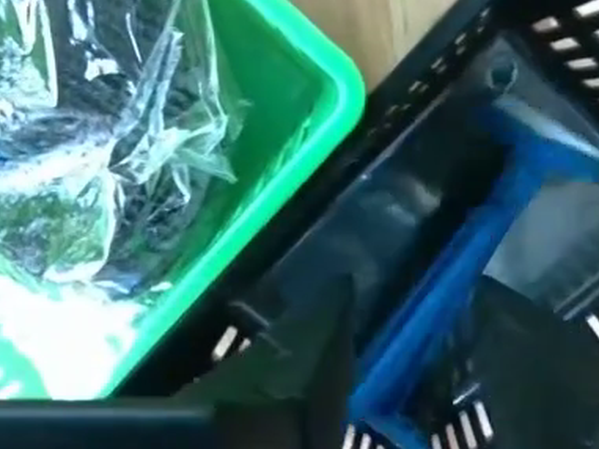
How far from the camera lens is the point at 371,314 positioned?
0.561 feet

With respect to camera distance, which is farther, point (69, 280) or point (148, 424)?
point (69, 280)

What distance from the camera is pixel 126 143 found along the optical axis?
0.113 meters

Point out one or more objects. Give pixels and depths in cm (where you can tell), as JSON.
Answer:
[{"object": "green basket", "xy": [318, 57], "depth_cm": 9.3}, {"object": "dark blue razor", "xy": [467, 269]}]

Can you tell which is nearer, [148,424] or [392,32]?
[148,424]

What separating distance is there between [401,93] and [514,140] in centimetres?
6.2

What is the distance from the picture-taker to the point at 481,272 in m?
0.146

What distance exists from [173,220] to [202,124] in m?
0.022

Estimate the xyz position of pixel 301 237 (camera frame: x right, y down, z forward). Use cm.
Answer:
(0.1, 0.4, 16.6)

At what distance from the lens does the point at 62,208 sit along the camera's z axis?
4.73 inches

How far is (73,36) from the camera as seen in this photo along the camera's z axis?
4.57 inches

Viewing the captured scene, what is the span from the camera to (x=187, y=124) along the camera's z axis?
0.359ft

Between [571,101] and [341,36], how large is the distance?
0.068m

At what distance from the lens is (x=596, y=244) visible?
0.492ft

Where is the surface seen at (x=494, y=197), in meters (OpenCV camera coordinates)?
(0.058, -0.008, 0.145)

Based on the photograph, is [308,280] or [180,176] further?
[308,280]

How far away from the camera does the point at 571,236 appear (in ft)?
0.495

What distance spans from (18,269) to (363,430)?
12.1cm
